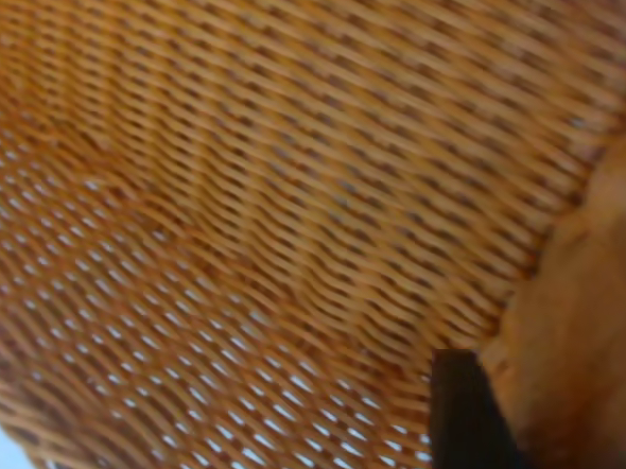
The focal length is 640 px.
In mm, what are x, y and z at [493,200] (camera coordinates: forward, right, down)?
(171, 48, -9)

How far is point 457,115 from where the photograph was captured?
170 mm

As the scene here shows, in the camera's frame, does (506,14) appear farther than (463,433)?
Yes

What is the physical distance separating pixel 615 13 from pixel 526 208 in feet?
0.162

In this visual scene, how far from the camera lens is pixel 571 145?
15.8 cm

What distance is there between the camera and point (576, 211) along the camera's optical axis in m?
0.159

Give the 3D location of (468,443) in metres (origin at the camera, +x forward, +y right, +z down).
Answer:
(0.090, 0.021, 0.029)

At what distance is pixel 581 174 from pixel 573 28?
0.034m

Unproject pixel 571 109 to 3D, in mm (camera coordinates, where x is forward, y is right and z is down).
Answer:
(156, 62, -30)

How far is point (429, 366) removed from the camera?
4.49 inches

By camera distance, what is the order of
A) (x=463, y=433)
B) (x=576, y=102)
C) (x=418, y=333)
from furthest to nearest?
(x=418, y=333) → (x=576, y=102) → (x=463, y=433)

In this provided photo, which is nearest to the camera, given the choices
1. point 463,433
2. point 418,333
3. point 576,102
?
point 463,433

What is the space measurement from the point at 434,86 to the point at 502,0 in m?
0.026

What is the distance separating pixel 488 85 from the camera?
0.164 metres

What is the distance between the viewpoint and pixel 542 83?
15.8cm

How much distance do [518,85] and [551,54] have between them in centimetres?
1.0

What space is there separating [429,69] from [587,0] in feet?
0.131

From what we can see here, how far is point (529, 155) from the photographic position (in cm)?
16.4

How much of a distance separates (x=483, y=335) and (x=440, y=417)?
8.9 centimetres

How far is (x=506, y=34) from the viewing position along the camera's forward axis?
15.9 cm

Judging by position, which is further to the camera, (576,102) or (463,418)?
(576,102)

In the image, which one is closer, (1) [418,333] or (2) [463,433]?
(2) [463,433]

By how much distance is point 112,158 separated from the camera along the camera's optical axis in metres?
0.245
